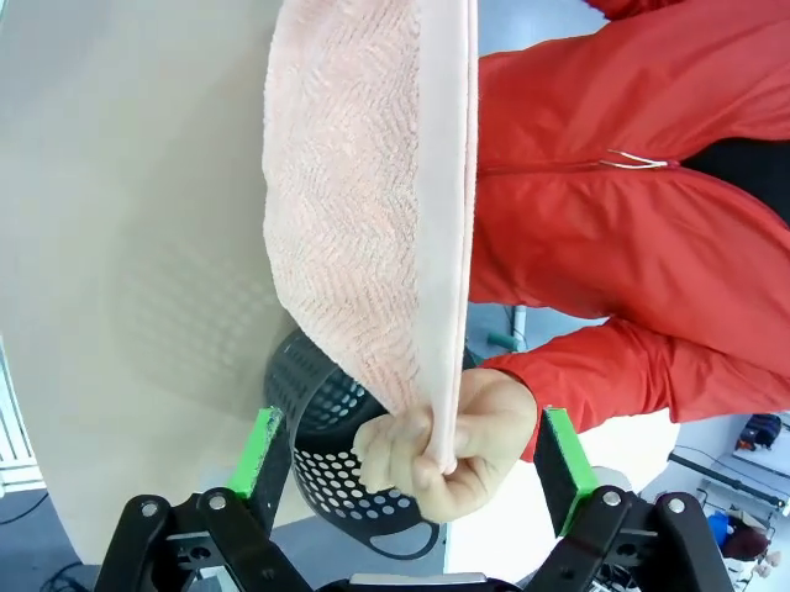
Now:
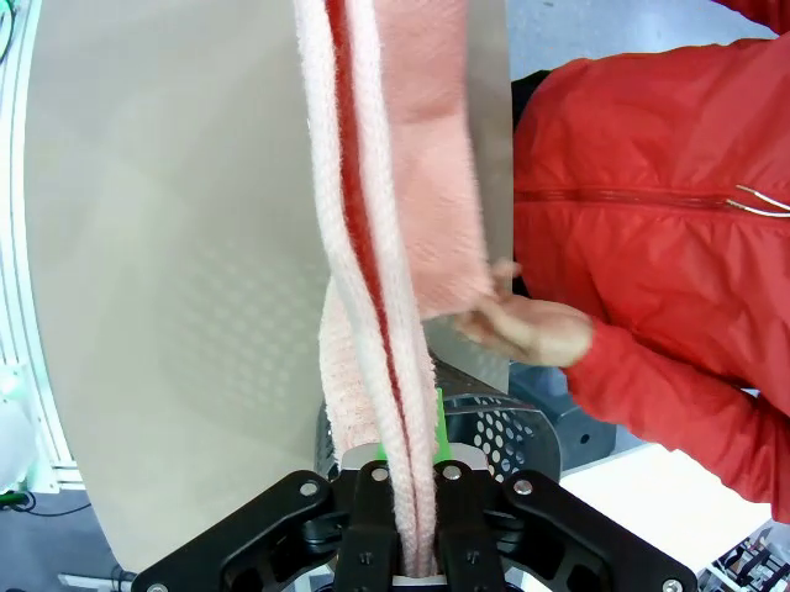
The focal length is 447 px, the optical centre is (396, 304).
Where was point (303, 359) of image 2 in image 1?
[247, 328]
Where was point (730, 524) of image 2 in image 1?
[624, 472]
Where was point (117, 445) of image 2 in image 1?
[75, 429]
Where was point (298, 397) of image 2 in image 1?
[244, 364]
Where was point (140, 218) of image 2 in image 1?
[100, 202]
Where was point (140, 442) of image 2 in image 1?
[97, 422]
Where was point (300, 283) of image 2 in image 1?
[245, 259]
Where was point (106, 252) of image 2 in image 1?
[66, 235]
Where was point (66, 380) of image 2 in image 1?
[22, 367]
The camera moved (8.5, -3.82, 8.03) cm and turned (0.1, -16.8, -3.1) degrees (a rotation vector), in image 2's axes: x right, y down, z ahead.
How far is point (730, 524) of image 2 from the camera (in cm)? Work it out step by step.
In image 1: (624, 472)
Lens distortion: too large to triangulate
Estimated depth: about 94.1 cm
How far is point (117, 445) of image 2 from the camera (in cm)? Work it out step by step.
In image 1: (75, 429)
Lens distortion: too large to triangulate
Estimated depth: about 47.4 cm
